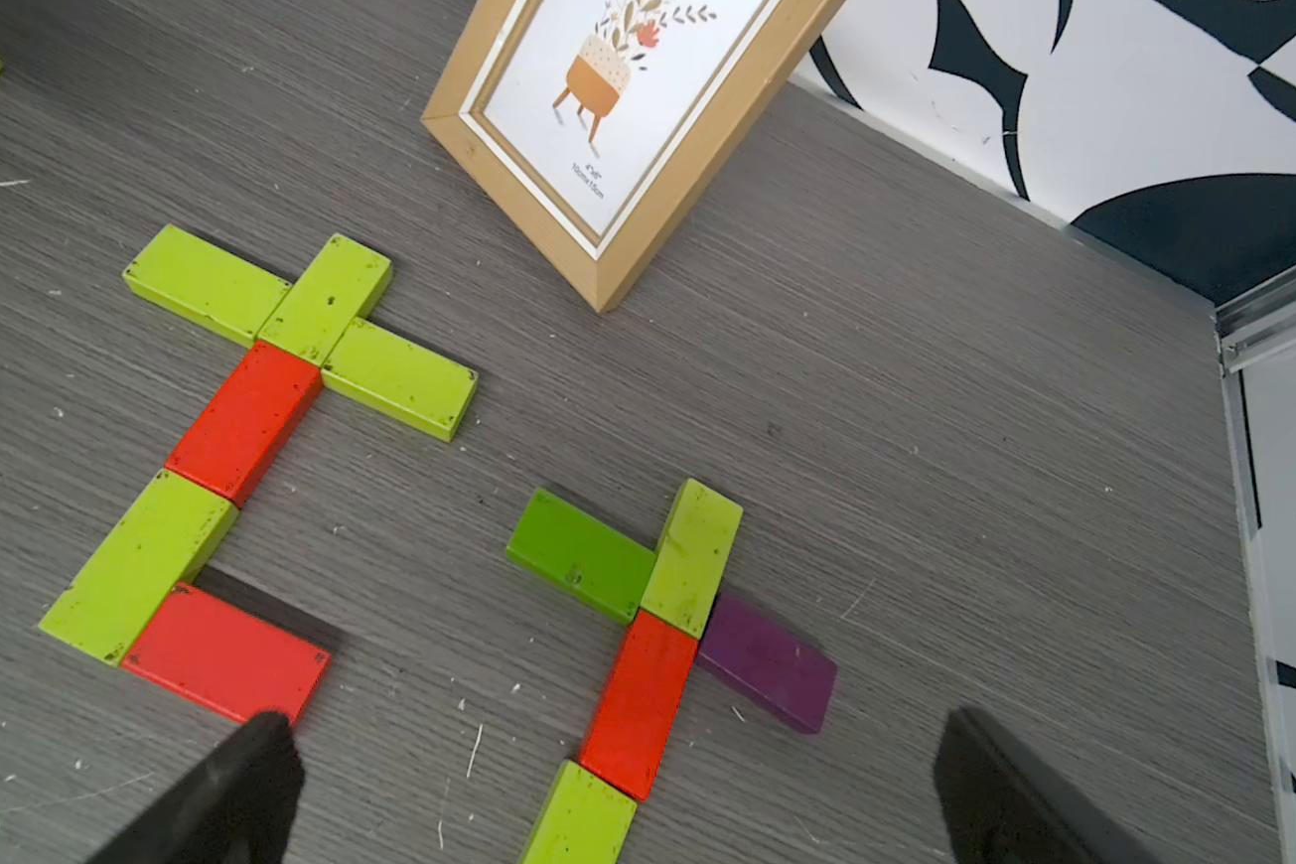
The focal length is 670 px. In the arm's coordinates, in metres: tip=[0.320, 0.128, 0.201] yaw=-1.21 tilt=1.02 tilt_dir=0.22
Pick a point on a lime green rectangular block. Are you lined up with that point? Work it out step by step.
Lime green rectangular block: pixel (576, 799)
Spot straight below the gripper: (521, 771)
Offset right in the picture ~ 0.019 m
Offset up in the picture ~ -0.008 m
Picture right, in the arm's axes = (cos(yaw), sin(yaw)) = (cos(-1.21), sin(-1.21)) = (0.353, -0.936)
Picture up, in the arm's axes = (-sin(yaw), cos(yaw)) = (0.936, 0.353)
Move = offset right * picture right + offset up * picture up = 0.019 * (0.353, -0.936) + (-0.008) * (0.936, 0.353) = (-0.001, -0.021) m
Target = tip + move = (0.320, 0.128) + (-0.001, -0.021) = (0.319, 0.107) m
Length of the move = sqrt((-0.001)**2 + (-0.021)**2) = 0.021 m
Lined up (within 0.02 m)? 0.021 >= 0.02, so no
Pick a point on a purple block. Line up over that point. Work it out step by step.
Purple block: pixel (755, 655)
Spot straight below the gripper: (521, 771)
Offset right in the picture ~ 0.092 m
Offset up in the picture ~ 0.040 m
Picture right, in the arm's axes = (cos(yaw), sin(yaw)) = (cos(-1.21), sin(-1.21)) = (0.353, -0.936)
Picture up, in the arm's axes = (-sin(yaw), cos(yaw)) = (0.936, 0.353)
Move = offset right * picture right + offset up * picture up = 0.092 * (0.353, -0.936) + 0.040 * (0.936, 0.353) = (0.070, -0.072) m
Target = tip + move = (0.320, 0.128) + (0.070, -0.072) = (0.390, 0.056) m
Length of the move = sqrt(0.070**2 + (-0.072)**2) = 0.100 m
Already lined up (within 0.02 m)? 0.100 >= 0.02, so no
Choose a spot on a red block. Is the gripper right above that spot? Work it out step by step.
Red block: pixel (224, 452)
Spot straight below the gripper: (521, 771)
Offset right in the picture ~ -0.126 m
Offset up in the picture ~ 0.099 m
Picture right, in the arm's axes = (cos(yaw), sin(yaw)) = (cos(-1.21), sin(-1.21)) = (0.353, -0.936)
Picture up, in the arm's axes = (-sin(yaw), cos(yaw)) = (0.936, 0.353)
Move = offset right * picture right + offset up * picture up = -0.126 * (0.353, -0.936) + 0.099 * (0.936, 0.353) = (0.048, 0.153) m
Target = tip + move = (0.320, 0.128) + (0.048, 0.153) = (0.368, 0.281) m
Length of the move = sqrt(0.048**2 + 0.153**2) = 0.160 m
Lined up (within 0.02 m)? 0.160 >= 0.02, so no
